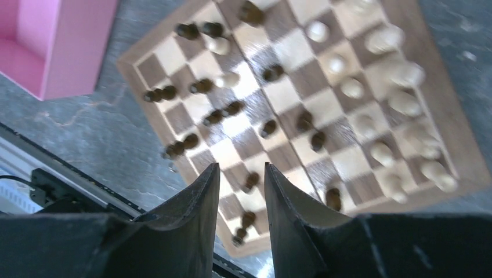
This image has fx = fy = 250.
**Question:** In which lateral direction, left or right, does the board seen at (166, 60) sit relative to the gripper?
**Answer:** Left

**Question:** Would the hand remain short of the board following a 4.6 in forward move along its axis?
**Answer:** Yes

**Question:** How much reach is still needed along the approach axis to get level with the pink tray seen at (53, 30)?
**Answer:** 6.4 in

**Question:** How far away along the pointing direction is the dark pawn seen at (212, 28) from the gripper fingertips?
**Answer:** 5.6 in

**Question:** Give the horizontal offset in the image from the fingertips to the dark pawn seen at (212, 28).
**Answer:** Left: 1.0 in

